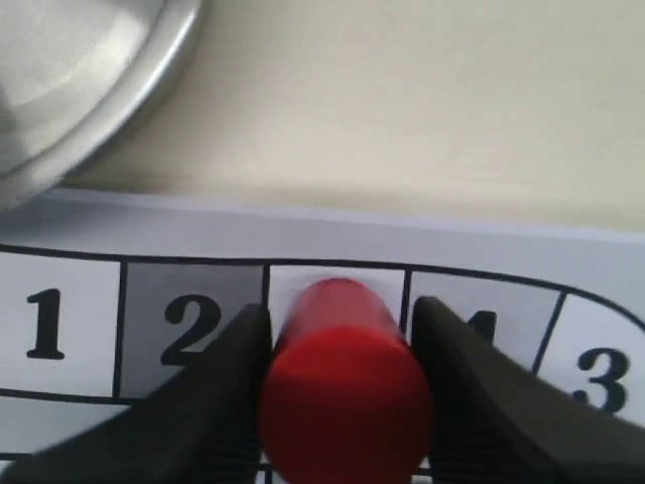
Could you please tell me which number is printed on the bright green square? There is no green square; the shaded square is grey, and it has the number 2 on it.
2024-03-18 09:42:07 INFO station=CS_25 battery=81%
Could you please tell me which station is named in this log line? CS_25
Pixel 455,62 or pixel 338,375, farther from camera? Measured from the camera, the farther of pixel 455,62 and pixel 338,375 is pixel 455,62.
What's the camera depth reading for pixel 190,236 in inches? In camera coordinates, pixel 190,236 has a depth of 6.3 inches.
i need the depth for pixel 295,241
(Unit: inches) The camera depth at pixel 295,241 is 6.3 inches.
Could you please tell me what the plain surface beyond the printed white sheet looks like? It is a smooth, pale cream-coloured surface.
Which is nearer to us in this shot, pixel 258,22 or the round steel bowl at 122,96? Pixel 258,22 and the round steel bowl at 122,96 differ in depth, and the closer of them is the round steel bowl at 122,96.
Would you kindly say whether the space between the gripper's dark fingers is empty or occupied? It is occupied, as a red, rounded object is between the fingers.
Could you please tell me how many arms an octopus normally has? An octopus normally has eight arms.
